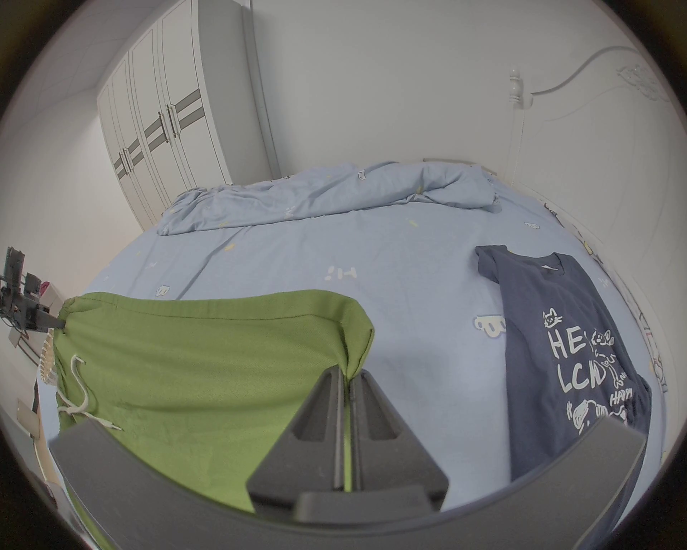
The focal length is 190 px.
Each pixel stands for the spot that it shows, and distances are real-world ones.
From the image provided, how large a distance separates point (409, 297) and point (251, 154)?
1.425 meters

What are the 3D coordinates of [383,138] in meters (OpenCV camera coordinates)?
(0.278, -0.944, 1.091)

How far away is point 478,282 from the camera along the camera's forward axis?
0.240 m

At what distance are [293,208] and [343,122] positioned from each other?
106.1 cm

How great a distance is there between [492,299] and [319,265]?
0.271 meters

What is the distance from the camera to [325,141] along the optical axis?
3.825ft

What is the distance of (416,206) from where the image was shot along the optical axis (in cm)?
47.0

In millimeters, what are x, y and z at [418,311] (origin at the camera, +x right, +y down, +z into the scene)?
(94, 46, 220)

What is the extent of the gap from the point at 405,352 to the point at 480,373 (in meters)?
0.085

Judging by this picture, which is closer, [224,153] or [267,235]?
[267,235]

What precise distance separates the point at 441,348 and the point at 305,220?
1.367ft

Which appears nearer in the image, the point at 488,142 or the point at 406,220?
the point at 406,220

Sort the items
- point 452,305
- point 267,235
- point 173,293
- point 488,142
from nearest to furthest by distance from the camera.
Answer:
point 452,305
point 173,293
point 267,235
point 488,142

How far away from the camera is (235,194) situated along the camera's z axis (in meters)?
0.568

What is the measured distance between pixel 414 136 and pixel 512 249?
1178mm

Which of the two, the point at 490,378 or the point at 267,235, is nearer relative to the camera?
the point at 490,378

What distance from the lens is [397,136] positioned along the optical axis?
1067mm

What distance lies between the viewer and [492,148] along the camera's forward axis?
0.768 meters

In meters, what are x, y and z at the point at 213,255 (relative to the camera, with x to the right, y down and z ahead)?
(-0.314, -0.047, 0.388)

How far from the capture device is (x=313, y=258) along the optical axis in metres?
0.328

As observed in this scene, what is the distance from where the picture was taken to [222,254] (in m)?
0.383

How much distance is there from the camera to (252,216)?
0.505 metres

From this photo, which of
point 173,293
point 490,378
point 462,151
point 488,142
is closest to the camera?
point 490,378
